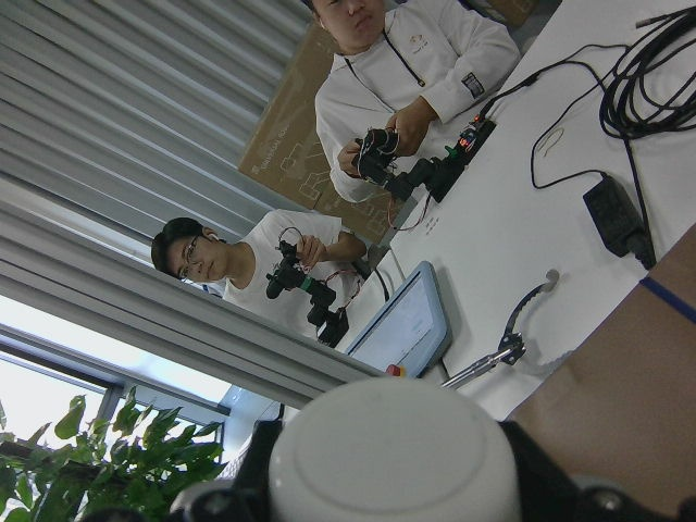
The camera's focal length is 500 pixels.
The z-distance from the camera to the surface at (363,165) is 1.14 meters.
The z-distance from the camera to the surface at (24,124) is 2.95 meters.
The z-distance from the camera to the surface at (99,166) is 3.11 meters.
